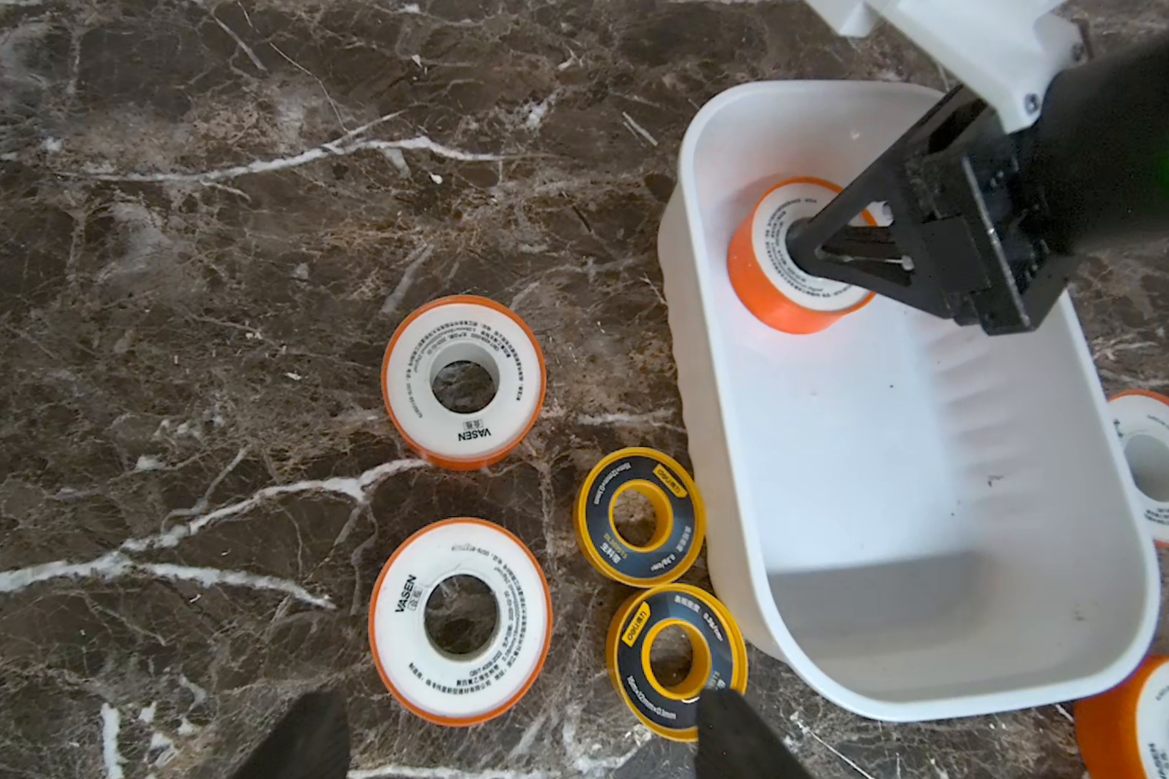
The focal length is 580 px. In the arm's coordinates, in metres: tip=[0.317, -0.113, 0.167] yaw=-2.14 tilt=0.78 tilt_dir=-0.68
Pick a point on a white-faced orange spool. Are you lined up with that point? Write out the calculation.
White-faced orange spool: pixel (461, 620)
Where the gripper would land, going straight down: (478, 641)
Offset right in the image ~ -0.007 m
Offset up in the image ~ 0.007 m
Image right, in the arm's axes = (cos(yaw), sin(yaw)) = (cos(-2.14), sin(-2.14)) = (-0.539, -0.842)
Image up, in the arm's axes = (-sin(yaw), cos(yaw)) = (0.842, -0.539)
Move = offset right * image right + offset up * image up = -0.007 * (-0.539, -0.842) + 0.007 * (0.842, -0.539) = (0.010, 0.002) m
Target = tip + move = (0.317, -0.113) + (0.010, 0.002) = (0.327, -0.111) m
Distance to move = sqrt(0.010**2 + 0.002**2) = 0.010 m
Lined up (within 0.02 m)? 0.010 < 0.02, so yes
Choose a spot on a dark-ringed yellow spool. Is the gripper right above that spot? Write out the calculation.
Dark-ringed yellow spool: pixel (677, 663)
Where the gripper would land, going straight down: (478, 641)
Offset right in the image ~ 0.087 m
Offset up in the image ~ -0.011 m
Image right, in the arm's axes = (cos(yaw), sin(yaw)) = (cos(-2.14), sin(-2.14)) = (-0.539, -0.842)
Image up, in the arm's axes = (-sin(yaw), cos(yaw)) = (0.842, -0.539)
Move = offset right * image right + offset up * image up = 0.087 * (-0.539, -0.842) + (-0.011) * (0.842, -0.539) = (-0.056, -0.067) m
Target = tip + move = (0.317, -0.113) + (-0.056, -0.067) = (0.261, -0.180) m
Distance to move = sqrt((-0.056)**2 + (-0.067)**2) = 0.087 m
Lined up (within 0.02 m)? 0.087 >= 0.02, so no
